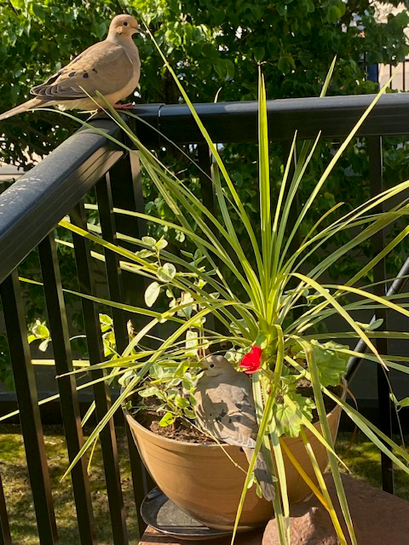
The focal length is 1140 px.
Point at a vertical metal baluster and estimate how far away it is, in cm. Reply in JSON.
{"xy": [120, 328], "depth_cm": 215.5}
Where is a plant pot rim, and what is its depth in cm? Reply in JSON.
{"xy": [212, 445], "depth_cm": 187.7}
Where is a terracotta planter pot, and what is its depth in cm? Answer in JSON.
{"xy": [219, 475], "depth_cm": 190.5}
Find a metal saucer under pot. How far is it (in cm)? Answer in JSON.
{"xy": [174, 519], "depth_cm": 208.6}
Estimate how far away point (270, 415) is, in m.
1.793
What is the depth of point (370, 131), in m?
2.094
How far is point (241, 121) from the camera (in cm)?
213.6
